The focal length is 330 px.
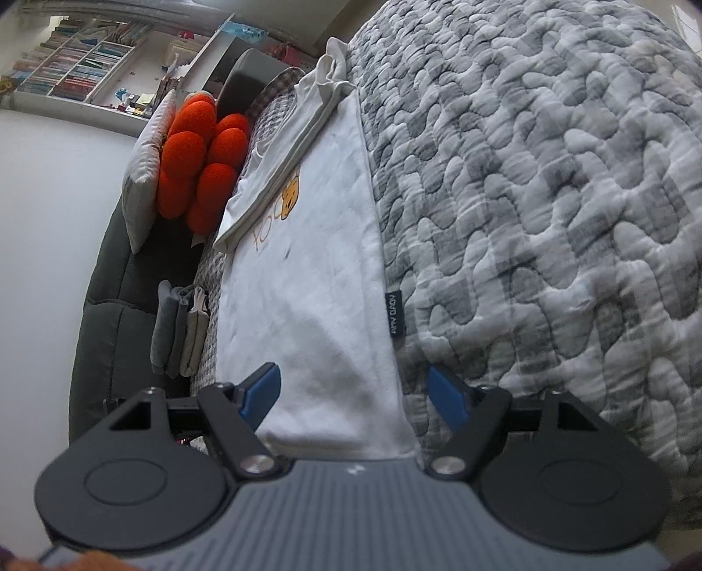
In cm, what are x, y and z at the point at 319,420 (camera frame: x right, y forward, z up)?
(-2.4, 21.9, -9.1)

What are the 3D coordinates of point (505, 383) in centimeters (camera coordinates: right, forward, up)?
(6.3, 12.0, -3.8)

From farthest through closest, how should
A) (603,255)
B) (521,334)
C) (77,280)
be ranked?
(77,280) > (521,334) > (603,255)

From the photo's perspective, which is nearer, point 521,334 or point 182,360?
point 521,334

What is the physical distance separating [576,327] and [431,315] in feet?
0.236

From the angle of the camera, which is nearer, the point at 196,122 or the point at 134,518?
the point at 134,518

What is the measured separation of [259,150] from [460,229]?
0.472 metres

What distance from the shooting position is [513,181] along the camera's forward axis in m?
0.129

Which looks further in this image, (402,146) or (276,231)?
(276,231)

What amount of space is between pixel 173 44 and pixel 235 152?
1646 millimetres

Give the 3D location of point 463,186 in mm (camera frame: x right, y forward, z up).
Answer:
(56, 153, 53)

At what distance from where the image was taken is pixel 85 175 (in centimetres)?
108.0

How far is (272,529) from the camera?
0.040 metres

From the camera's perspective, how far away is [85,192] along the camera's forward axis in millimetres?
1067

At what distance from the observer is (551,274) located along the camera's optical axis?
0.108 meters

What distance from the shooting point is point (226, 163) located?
0.758 meters

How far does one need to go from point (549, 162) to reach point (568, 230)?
33 millimetres

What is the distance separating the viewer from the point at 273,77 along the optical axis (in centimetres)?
81.0

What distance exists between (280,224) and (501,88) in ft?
0.915

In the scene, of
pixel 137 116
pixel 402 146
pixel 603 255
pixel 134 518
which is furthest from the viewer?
pixel 137 116

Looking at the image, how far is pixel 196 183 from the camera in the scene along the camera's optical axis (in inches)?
30.77

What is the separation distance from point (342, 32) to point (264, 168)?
6.449ft

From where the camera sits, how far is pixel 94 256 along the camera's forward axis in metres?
1.039
